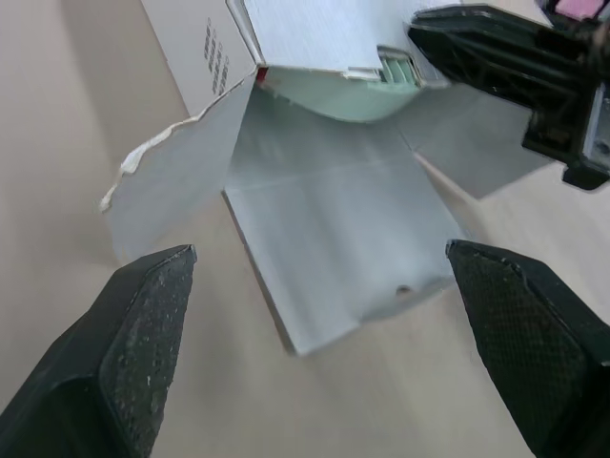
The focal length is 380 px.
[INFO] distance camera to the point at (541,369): 6.5cm
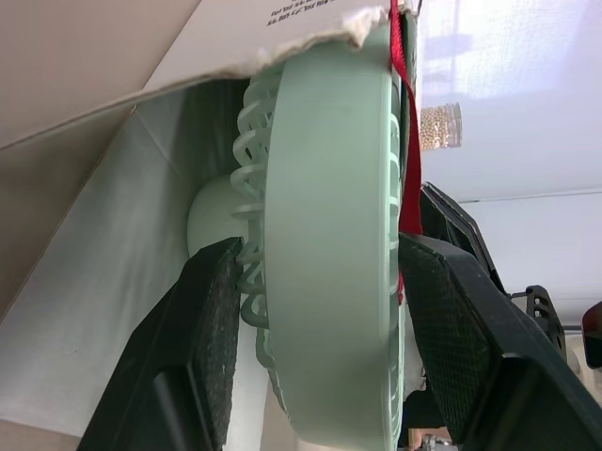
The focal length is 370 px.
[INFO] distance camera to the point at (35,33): 9.1cm
